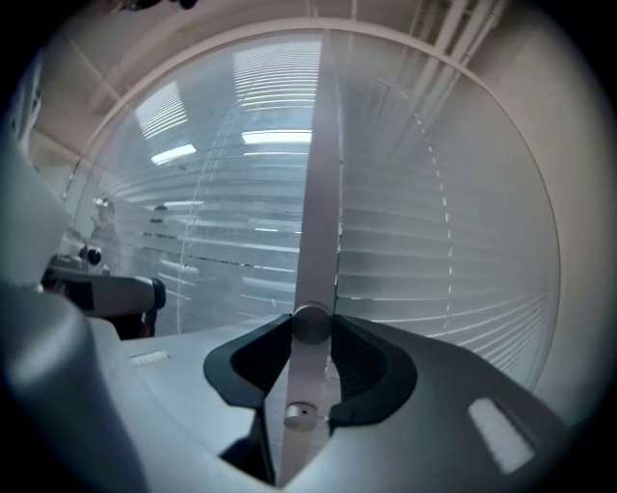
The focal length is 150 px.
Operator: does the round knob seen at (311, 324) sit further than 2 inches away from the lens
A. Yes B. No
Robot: A
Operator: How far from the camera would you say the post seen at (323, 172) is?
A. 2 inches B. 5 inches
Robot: B
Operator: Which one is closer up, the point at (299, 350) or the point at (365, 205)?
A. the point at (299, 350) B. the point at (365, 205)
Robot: A
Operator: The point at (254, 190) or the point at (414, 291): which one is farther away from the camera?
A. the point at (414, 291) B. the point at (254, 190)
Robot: B
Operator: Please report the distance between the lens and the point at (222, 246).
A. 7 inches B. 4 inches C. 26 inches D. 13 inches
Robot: A
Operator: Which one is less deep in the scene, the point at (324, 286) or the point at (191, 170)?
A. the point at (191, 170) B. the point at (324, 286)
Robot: B
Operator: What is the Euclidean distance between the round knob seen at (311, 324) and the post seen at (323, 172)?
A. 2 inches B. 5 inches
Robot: B
